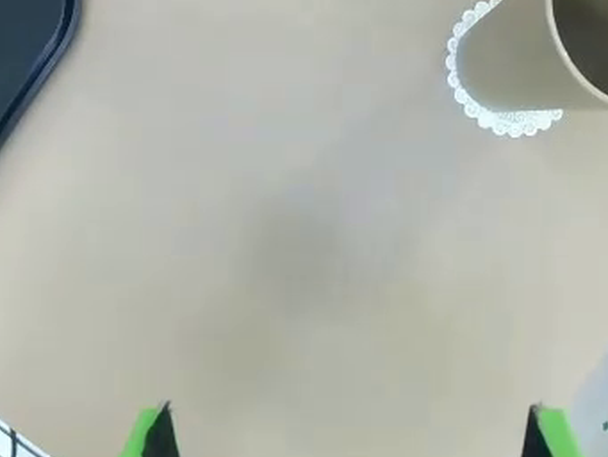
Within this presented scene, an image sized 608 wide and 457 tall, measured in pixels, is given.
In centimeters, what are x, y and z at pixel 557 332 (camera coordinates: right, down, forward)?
(18.5, 7.6, 43.7)

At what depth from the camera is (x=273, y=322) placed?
41.9 centimetres

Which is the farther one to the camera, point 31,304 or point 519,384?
point 519,384

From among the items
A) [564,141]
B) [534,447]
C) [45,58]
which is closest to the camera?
[534,447]

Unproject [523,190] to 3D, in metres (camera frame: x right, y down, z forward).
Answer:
(0.152, -0.027, 0.425)

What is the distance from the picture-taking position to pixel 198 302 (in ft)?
1.357

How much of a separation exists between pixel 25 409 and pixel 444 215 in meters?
0.322

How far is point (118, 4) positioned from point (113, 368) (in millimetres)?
243

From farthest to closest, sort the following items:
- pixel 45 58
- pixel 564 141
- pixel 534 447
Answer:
pixel 564 141
pixel 45 58
pixel 534 447

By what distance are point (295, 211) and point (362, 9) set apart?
141mm

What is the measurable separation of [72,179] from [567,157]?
0.340m

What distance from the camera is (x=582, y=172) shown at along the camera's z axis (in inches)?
16.83

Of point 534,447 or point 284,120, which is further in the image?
point 284,120

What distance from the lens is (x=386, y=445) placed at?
0.434m

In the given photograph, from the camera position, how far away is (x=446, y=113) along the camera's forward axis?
0.416m

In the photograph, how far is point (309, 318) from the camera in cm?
42.1

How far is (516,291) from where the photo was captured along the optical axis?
431 mm

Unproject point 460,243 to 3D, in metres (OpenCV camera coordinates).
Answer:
(0.106, 0.010, 0.424)

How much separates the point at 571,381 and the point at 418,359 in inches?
4.93

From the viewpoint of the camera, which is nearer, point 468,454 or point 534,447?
point 534,447

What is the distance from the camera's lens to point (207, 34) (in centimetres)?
39.8

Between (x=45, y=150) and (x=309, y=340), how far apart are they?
0.710 feet

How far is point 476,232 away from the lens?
1.393 ft
